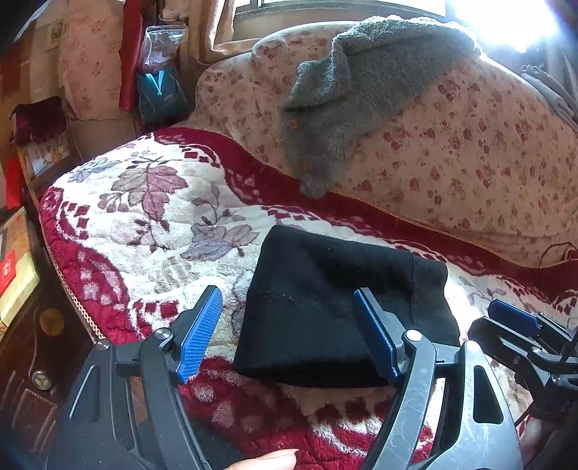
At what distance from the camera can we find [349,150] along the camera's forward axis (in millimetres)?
460

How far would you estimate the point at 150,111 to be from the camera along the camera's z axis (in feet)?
2.260

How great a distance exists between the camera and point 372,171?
463 millimetres

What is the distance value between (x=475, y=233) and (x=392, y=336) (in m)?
0.508

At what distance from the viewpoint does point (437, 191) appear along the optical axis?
41.2 cm

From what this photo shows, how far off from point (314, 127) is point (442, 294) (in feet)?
1.430

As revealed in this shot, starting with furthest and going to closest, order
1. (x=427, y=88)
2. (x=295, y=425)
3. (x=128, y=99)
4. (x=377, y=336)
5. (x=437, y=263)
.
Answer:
(x=128, y=99) > (x=427, y=88) > (x=437, y=263) > (x=295, y=425) > (x=377, y=336)

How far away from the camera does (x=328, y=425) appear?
0.148m

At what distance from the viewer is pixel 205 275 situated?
0.291 m

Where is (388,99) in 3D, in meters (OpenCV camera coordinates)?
(0.240, -0.321, 0.409)

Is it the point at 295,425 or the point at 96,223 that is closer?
the point at 295,425

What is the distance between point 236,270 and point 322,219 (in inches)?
8.17

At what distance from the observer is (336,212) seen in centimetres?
45.5

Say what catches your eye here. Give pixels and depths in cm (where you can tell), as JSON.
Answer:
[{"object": "flowered cushion", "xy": [469, 152]}, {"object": "grey fleece garment", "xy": [343, 90], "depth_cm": 42.5}, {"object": "black pants", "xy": [325, 307], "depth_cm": 18.0}]

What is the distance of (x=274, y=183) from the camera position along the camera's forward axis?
512mm

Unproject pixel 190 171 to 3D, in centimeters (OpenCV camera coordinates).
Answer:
(-19.5, -13.5, 41.3)

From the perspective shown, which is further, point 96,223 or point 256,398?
point 96,223

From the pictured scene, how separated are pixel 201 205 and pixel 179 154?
0.147 m
